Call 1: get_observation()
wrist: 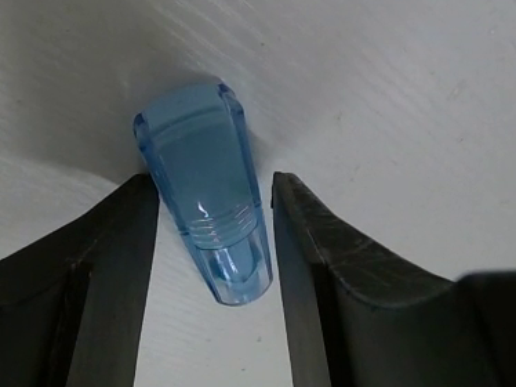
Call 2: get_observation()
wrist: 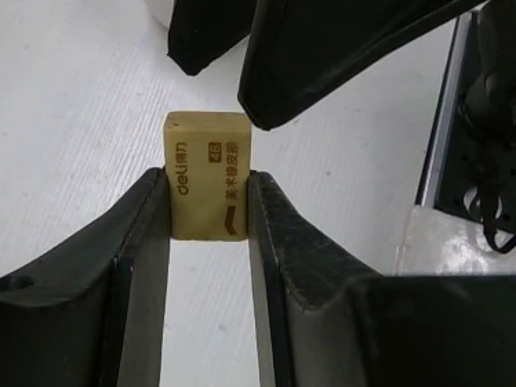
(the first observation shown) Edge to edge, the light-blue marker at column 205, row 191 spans 2.4 cm.
